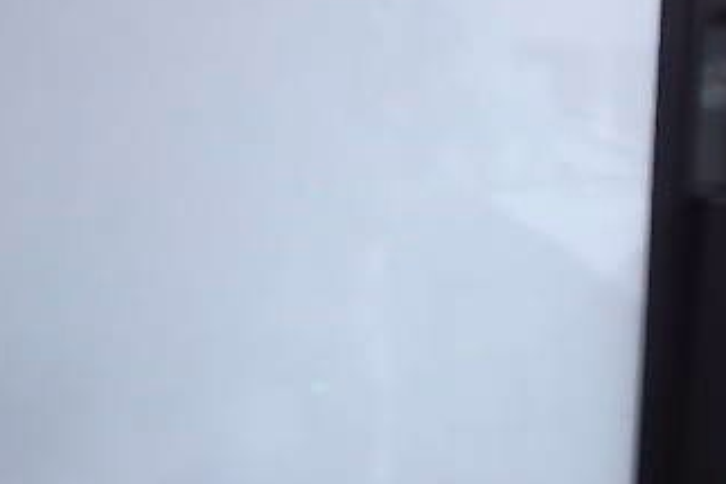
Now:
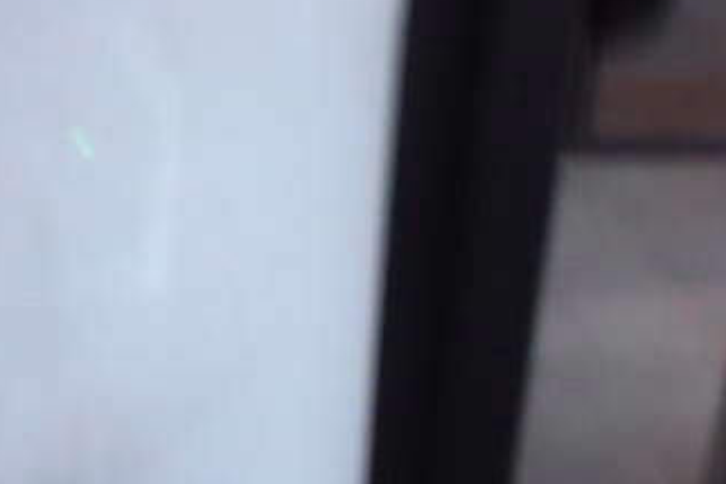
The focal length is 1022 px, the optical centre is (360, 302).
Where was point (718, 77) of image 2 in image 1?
out of view
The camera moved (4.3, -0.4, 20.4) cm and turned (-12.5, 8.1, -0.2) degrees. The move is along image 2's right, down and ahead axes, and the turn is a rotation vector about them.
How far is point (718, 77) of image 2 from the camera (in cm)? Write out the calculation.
Match in image 1: out of view, so can't triangulate
Depth by eye ≈ 315.5 cm
